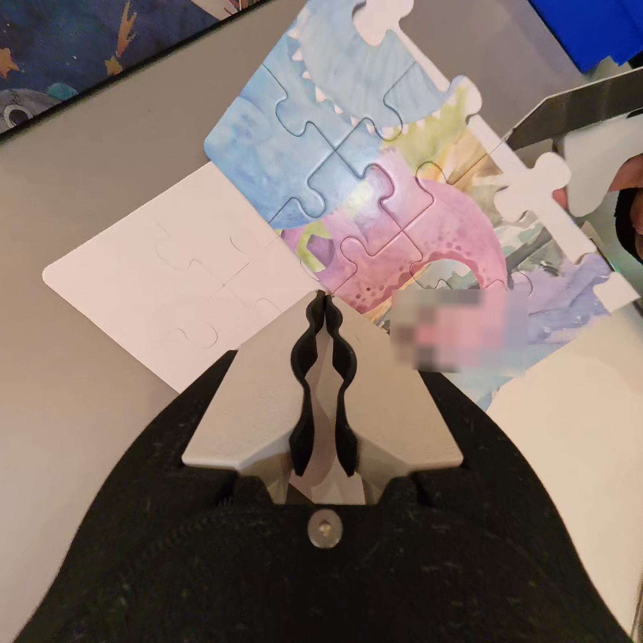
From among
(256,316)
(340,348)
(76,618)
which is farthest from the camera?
(256,316)

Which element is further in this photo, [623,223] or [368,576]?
[623,223]

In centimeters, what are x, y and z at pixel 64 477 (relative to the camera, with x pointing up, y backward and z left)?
(-5.3, -10.2, 8.8)

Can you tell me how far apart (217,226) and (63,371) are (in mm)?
84

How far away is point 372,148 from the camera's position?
0.431 feet

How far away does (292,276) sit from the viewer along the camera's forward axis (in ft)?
0.50

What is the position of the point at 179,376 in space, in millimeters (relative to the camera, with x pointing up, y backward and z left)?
(-23, -122, 58)

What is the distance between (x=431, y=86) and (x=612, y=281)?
11.0 cm

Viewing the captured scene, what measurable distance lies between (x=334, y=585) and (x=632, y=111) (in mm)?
219

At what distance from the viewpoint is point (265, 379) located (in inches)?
3.40

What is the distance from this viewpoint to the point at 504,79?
27.9 centimetres

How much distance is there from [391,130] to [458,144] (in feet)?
0.09

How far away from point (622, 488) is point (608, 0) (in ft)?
1.56

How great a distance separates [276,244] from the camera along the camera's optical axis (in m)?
0.15

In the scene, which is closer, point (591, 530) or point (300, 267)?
point (300, 267)

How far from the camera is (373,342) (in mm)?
101

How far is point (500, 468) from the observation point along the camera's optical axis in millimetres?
61

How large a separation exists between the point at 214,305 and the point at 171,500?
0.292 feet

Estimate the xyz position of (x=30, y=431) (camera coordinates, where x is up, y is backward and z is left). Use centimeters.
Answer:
(-3.7, -10.2, 9.8)

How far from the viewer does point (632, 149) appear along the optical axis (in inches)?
5.68

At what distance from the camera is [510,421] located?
0.615 ft

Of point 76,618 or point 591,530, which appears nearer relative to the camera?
point 76,618

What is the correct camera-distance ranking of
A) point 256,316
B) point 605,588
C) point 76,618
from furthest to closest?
point 605,588 → point 256,316 → point 76,618
